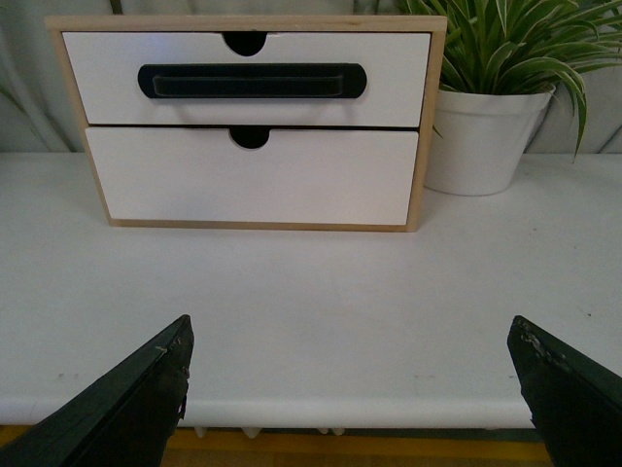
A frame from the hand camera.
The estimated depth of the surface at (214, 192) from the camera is 405 mm.
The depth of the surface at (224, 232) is 431 mm.
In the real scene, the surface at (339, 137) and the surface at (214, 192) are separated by 142 mm, point to point.
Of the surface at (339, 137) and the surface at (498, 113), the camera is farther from the surface at (498, 113).
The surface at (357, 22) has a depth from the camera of 321 mm.
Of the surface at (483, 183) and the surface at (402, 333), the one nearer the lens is the surface at (402, 333).
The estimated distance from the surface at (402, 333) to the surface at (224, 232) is 227 mm.
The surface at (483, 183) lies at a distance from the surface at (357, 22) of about 282 mm.
